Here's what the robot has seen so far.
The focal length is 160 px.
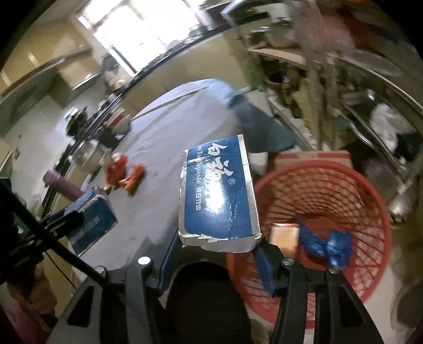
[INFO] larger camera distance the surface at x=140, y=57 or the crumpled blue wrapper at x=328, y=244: the surface at x=140, y=57
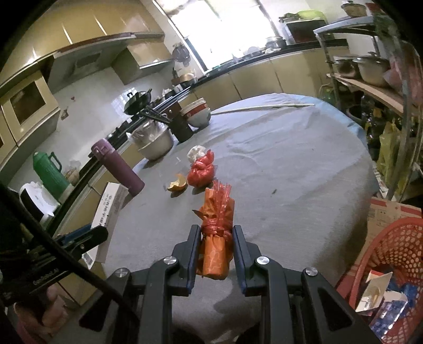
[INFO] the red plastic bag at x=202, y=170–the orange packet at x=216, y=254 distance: 24.8 centimetres
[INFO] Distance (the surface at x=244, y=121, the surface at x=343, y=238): 45.7 centimetres
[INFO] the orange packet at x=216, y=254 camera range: 9.6 centimetres
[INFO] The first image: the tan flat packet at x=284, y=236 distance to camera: 25.7 centimetres
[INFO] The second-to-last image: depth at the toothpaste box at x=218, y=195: 10.8 centimetres
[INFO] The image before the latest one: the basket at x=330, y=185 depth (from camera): 22.4 centimetres
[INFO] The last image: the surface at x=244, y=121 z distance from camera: 50.0 centimetres
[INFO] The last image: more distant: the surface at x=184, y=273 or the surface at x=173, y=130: the surface at x=173, y=130
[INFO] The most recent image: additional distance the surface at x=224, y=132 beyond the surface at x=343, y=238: 36.6 centimetres
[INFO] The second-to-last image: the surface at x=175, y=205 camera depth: 23.7 centimetres
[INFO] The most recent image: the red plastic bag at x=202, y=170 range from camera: 33.2 centimetres
